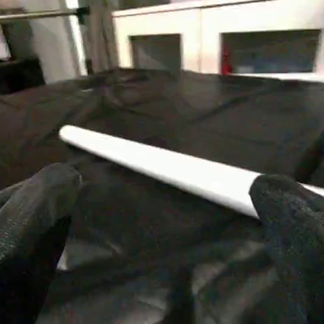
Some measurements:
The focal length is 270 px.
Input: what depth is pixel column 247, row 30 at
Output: 67.9cm
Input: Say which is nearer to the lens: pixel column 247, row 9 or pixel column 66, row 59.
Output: Pixel column 247, row 9
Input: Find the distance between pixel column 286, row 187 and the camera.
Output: 8.7cm
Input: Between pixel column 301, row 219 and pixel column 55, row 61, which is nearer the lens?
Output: Pixel column 301, row 219
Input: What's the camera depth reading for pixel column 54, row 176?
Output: 8.1cm
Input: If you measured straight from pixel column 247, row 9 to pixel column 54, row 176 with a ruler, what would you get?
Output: 73.0cm
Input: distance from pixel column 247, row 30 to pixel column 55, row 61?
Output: 127.4cm
